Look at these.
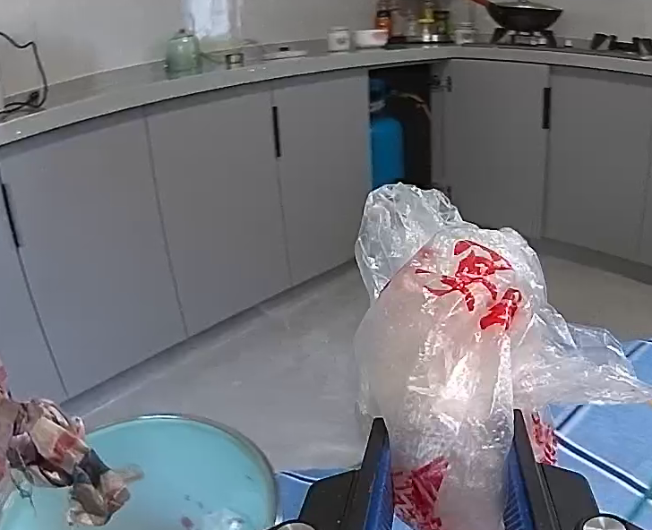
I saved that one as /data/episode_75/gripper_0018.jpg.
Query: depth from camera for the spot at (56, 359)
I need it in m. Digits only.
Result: 1.28
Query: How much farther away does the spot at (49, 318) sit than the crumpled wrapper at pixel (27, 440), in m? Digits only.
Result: 1.02
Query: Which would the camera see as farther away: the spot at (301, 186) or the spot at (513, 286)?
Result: spot at (301, 186)
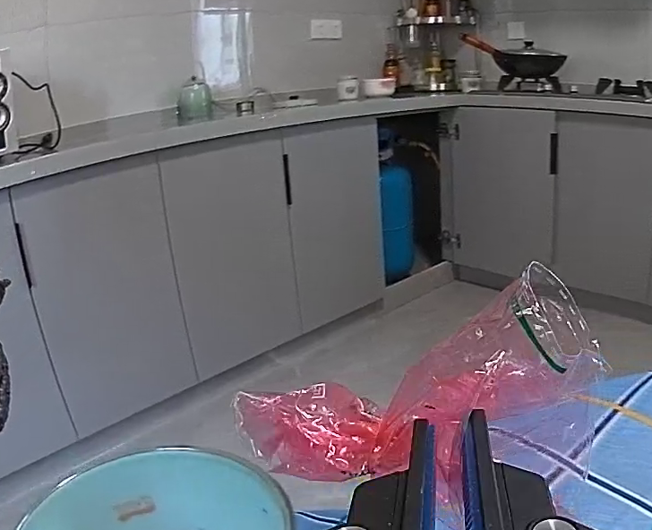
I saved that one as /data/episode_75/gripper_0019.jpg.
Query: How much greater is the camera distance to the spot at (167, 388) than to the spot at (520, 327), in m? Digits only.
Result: 1.33
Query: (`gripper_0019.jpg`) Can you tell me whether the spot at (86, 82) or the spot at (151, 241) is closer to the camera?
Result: spot at (151, 241)
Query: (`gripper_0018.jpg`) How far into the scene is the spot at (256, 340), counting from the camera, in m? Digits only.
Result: 1.66
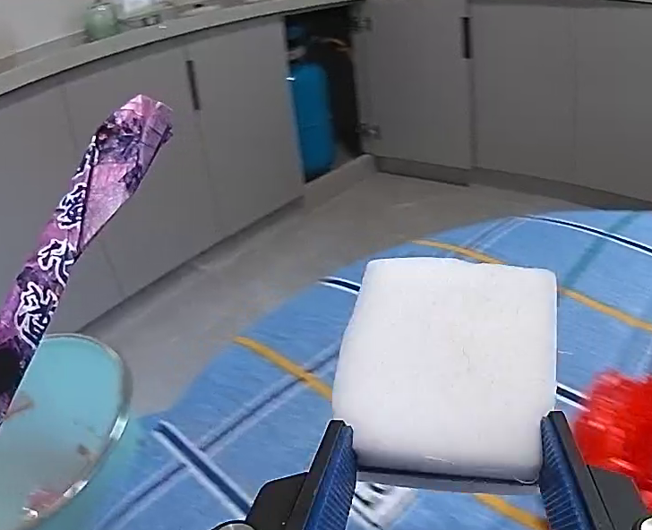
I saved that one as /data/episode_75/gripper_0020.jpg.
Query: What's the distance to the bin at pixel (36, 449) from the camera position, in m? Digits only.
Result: 0.44
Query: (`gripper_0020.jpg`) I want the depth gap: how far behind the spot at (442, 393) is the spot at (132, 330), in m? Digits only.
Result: 1.41
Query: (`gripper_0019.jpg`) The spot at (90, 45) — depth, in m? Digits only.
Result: 1.65
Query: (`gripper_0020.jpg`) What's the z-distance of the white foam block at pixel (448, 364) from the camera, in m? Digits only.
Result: 0.12
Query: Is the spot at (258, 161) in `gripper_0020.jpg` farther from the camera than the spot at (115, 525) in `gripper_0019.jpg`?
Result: yes
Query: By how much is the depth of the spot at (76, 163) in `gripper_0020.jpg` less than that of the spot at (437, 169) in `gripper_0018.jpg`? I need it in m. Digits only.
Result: 0.91
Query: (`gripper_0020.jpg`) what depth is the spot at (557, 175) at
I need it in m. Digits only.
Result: 1.79
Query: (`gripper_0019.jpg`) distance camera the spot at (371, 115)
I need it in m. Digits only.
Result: 1.78
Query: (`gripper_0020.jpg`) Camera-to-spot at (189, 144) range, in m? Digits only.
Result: 1.58
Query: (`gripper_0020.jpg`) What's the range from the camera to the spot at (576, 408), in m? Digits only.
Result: 0.25
